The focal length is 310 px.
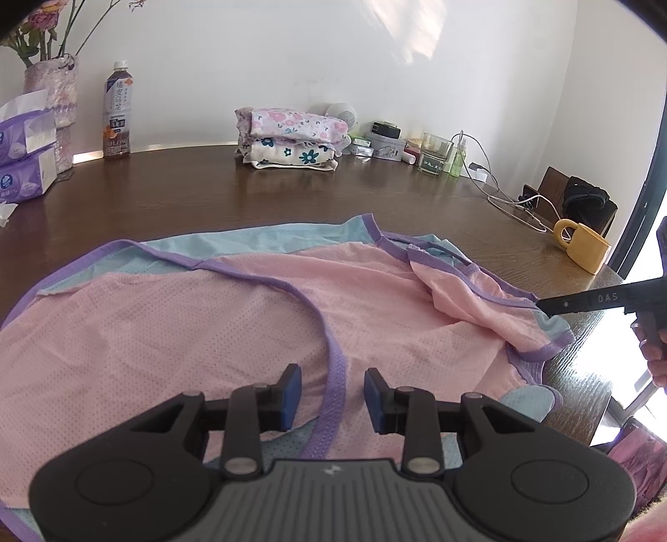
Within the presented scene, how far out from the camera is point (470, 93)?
0.835m

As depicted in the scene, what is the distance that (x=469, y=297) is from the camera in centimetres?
23.9

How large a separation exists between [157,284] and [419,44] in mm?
953

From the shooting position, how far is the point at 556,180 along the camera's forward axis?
1.085 metres

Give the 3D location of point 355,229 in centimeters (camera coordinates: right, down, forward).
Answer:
(2.3, -7.8, 32.8)

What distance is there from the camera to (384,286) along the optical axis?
10.19 inches

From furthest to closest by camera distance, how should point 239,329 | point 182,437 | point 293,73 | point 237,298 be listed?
point 293,73 > point 237,298 > point 239,329 > point 182,437

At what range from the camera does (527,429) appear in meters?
0.069

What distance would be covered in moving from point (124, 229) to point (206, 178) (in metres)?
0.185

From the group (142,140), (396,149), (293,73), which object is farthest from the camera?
(396,149)

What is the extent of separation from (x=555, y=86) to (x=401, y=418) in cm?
178.3

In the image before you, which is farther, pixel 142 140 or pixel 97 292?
pixel 142 140

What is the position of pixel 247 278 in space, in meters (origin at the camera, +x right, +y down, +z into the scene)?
(-0.065, -0.018, 0.228)

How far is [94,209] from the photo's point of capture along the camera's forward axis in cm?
28.7

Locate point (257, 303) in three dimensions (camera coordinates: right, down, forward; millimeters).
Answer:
(-54, 1, 213)

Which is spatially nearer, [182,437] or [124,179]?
[182,437]

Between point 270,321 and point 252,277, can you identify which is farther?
point 252,277

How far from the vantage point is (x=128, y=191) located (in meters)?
0.340

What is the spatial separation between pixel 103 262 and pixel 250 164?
36.3 centimetres

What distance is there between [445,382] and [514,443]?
121 millimetres

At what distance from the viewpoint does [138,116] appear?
0.478 m

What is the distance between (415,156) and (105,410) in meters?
0.903

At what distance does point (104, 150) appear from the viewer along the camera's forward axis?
444mm
